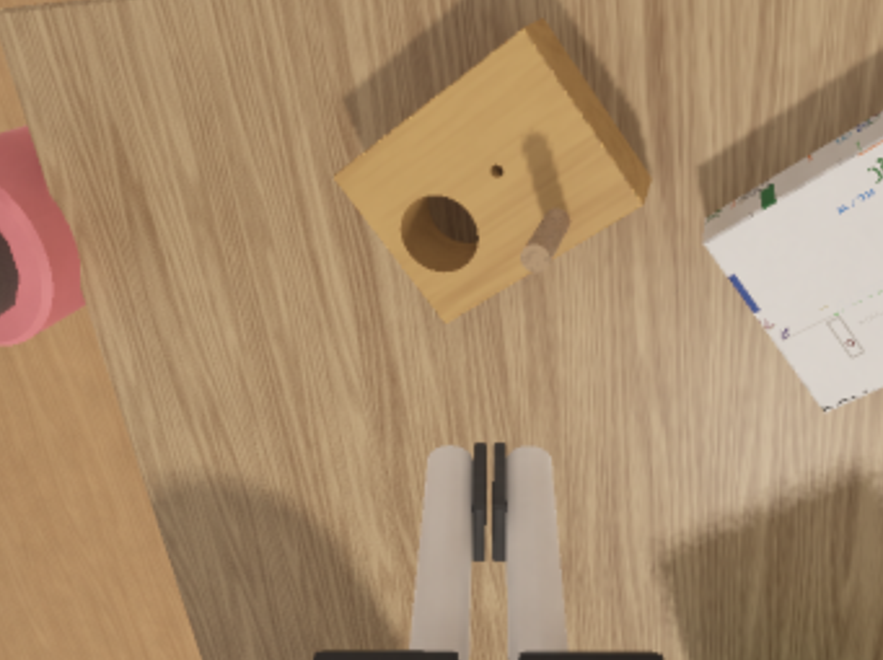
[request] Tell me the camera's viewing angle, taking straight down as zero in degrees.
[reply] 33 degrees
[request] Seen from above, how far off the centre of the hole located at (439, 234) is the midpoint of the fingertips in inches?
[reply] 2 inches
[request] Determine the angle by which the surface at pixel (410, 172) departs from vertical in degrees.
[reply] 90 degrees
